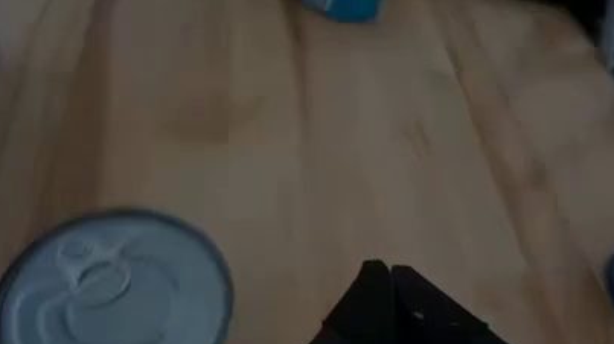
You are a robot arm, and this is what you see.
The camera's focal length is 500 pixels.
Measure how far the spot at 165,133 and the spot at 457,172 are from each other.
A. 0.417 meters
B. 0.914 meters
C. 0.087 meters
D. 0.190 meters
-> D. 0.190 meters
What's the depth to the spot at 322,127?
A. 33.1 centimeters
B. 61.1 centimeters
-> A. 33.1 centimeters
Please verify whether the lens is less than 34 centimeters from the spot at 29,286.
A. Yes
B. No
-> A. Yes
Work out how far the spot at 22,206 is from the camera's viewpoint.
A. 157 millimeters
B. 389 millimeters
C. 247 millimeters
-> C. 247 millimeters
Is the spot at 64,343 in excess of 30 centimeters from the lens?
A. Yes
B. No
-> B. No
